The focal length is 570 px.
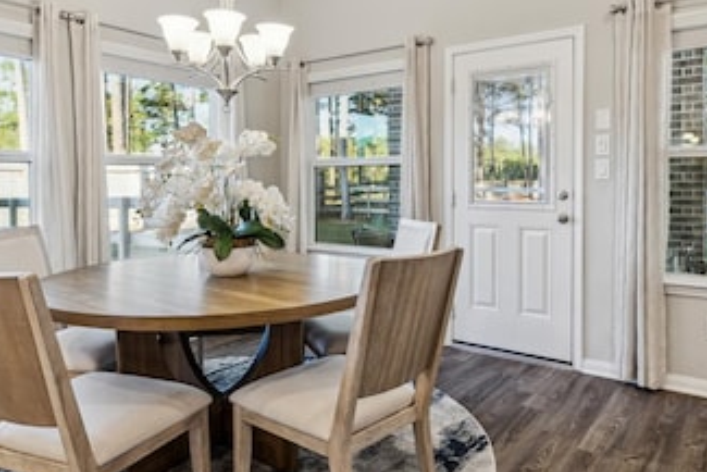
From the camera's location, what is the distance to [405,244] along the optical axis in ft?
8.70

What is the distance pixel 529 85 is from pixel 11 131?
3042 millimetres

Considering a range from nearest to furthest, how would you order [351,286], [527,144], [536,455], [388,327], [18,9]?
[388,327], [351,286], [536,455], [18,9], [527,144]

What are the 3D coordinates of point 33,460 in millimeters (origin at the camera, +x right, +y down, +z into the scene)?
(-830, 572, 1531)

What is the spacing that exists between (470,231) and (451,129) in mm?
697

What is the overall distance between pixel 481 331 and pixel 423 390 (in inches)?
79.9

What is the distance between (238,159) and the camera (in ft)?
7.24

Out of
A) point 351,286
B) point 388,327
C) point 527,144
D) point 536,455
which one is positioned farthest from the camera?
point 527,144

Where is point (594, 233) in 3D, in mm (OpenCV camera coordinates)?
(1392, -29, 3320)

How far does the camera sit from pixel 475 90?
3.70m

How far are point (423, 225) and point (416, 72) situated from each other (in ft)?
5.23

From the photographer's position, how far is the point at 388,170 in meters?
4.22

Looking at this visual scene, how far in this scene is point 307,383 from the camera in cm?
188

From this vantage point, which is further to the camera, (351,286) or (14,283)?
(351,286)

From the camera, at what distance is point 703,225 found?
3.09 m

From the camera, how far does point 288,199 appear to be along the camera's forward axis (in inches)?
176

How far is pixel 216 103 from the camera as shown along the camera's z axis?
4.28 metres

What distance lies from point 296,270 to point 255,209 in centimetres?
32

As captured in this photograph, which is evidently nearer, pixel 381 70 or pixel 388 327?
pixel 388 327

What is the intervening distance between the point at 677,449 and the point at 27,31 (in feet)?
12.3

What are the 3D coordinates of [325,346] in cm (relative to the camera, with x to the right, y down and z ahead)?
(-12, 46, 248)

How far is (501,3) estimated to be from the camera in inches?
138
